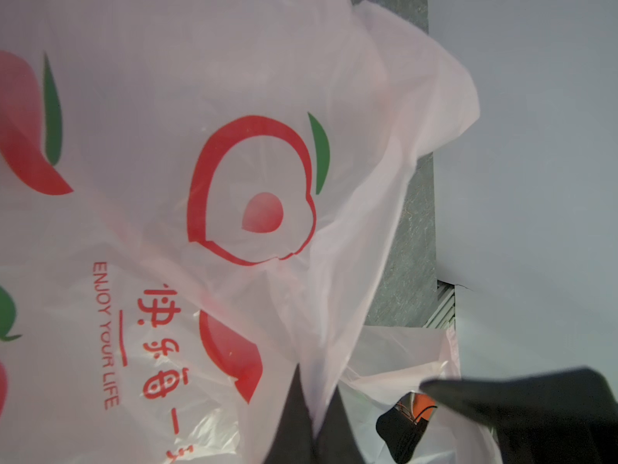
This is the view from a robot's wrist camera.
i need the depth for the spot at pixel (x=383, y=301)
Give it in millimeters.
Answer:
It's 431mm away.
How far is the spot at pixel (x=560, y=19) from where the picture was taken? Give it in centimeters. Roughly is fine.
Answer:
Close to 32cm.
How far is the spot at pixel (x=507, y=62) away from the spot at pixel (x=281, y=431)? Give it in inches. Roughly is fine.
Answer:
Around 20in, point to point.
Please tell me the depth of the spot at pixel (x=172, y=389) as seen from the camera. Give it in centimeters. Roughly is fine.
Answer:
Depth: 21cm.
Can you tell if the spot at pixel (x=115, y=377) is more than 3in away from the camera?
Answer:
yes
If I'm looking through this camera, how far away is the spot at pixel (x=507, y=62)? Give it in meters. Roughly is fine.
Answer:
The depth is 0.37m.
